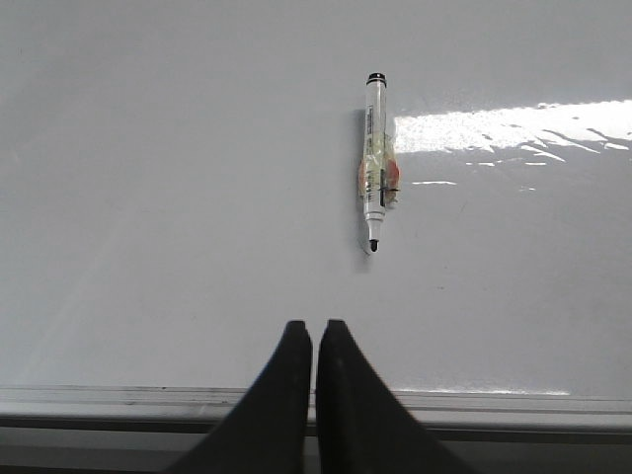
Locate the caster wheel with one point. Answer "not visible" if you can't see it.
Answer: not visible
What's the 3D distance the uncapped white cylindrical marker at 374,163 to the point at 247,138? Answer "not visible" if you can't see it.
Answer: 10.8 cm.
